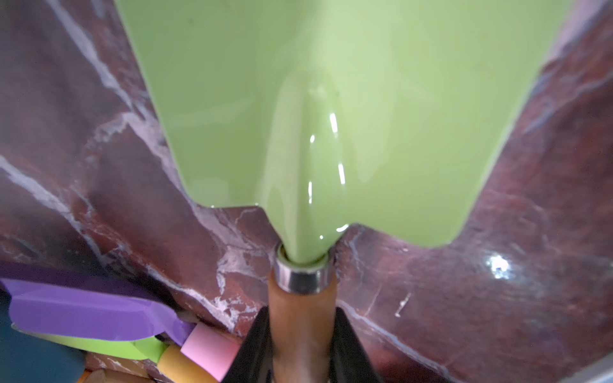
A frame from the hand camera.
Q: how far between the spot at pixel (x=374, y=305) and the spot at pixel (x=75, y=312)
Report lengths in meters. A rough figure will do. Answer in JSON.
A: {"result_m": 0.17}
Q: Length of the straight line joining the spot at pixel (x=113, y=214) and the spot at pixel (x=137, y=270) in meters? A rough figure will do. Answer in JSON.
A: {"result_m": 0.04}
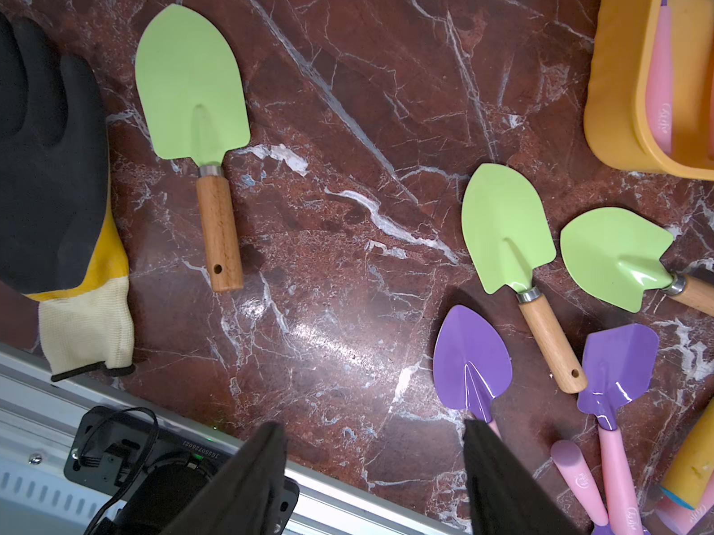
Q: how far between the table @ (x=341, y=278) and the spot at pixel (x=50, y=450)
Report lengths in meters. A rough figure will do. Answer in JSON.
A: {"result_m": 0.27}
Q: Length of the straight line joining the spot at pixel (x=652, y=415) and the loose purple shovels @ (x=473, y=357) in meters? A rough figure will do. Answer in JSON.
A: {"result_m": 0.20}
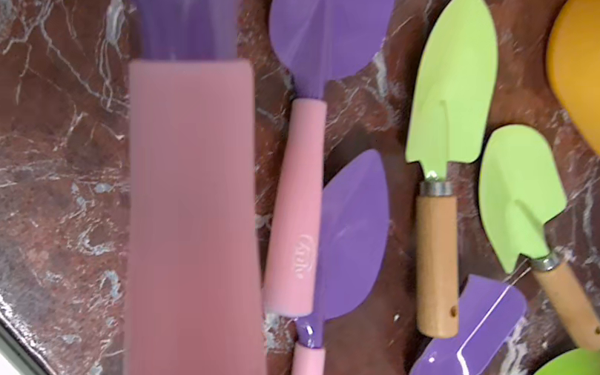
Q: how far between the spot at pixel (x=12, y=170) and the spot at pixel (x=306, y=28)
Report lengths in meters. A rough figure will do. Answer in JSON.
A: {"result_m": 0.16}
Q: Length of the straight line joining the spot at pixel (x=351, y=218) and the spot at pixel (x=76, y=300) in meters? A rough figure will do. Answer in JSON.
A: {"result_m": 0.15}
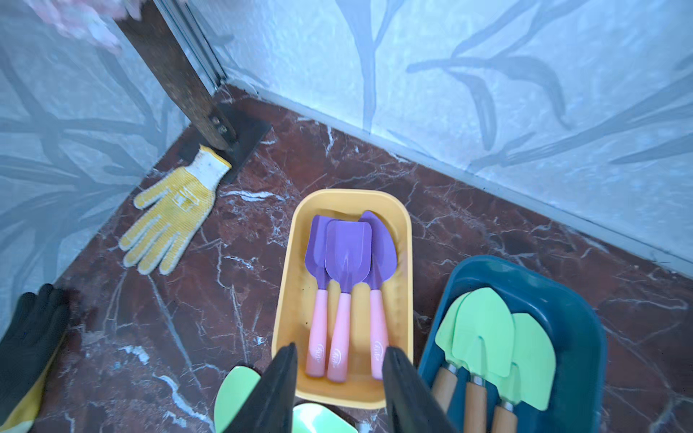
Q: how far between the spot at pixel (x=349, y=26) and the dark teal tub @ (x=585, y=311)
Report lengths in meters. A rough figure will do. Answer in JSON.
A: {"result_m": 0.44}
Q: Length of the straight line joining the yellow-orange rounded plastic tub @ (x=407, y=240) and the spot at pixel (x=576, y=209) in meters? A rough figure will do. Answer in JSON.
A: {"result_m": 0.29}
